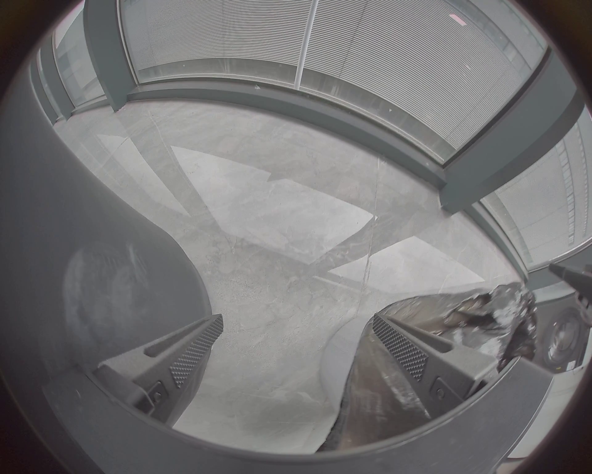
(1) Work out how far the point at x=243, y=245 is from the camera's viewpoint. Use cm. Round it.
Solution: Approximately 27 cm
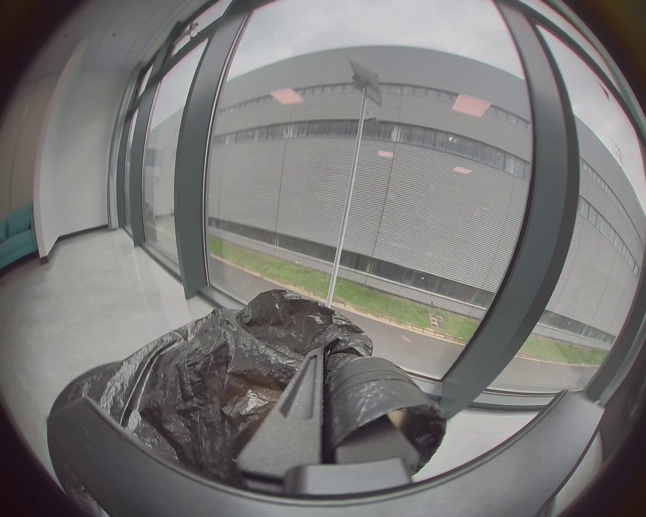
(2) Work out how far the point at x=274, y=173 is from the camera's viewpoint. Use cm. Round it.
Solution: Approximately 62 cm
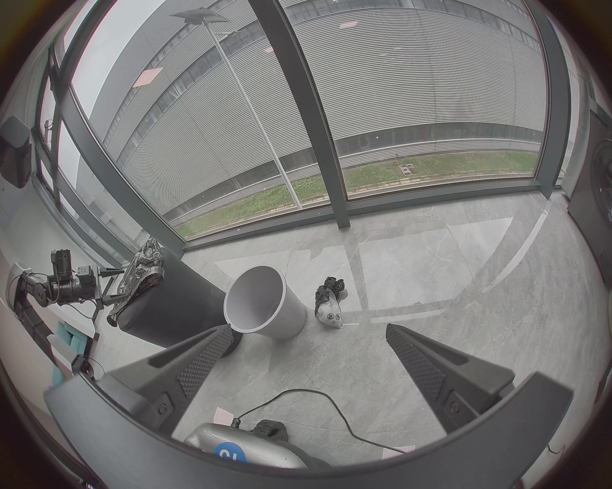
(3) Work out how far the point at x=258, y=303 is from the camera's viewpoint. Use cm. Round it.
Solution: Approximately 62 cm
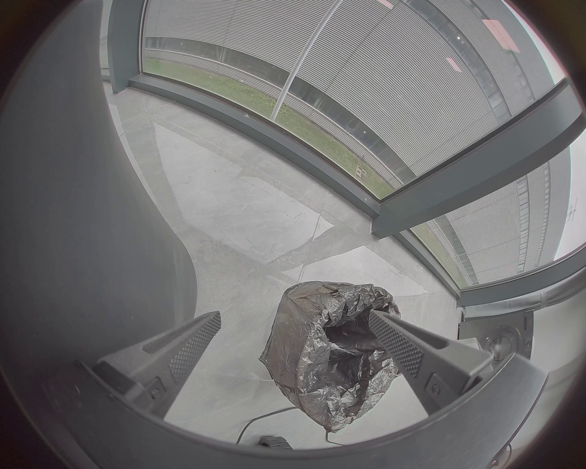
(4) Work out how far the point at x=362, y=240 is from the camera's viewpoint. Use cm. Round it.
Solution: Approximately 63 cm
